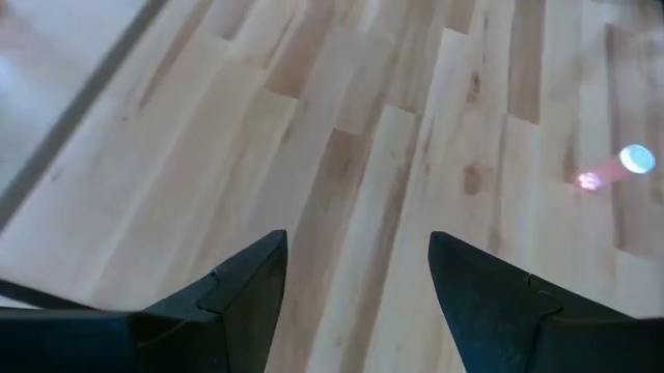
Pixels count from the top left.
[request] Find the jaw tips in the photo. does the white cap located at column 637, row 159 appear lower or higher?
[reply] Higher
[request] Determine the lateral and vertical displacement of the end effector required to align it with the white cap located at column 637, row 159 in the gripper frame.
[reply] Right by 264 mm / down by 21 mm
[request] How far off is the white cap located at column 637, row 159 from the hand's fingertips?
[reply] Approximately 329 mm
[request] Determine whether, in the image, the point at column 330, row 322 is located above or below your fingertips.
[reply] Below
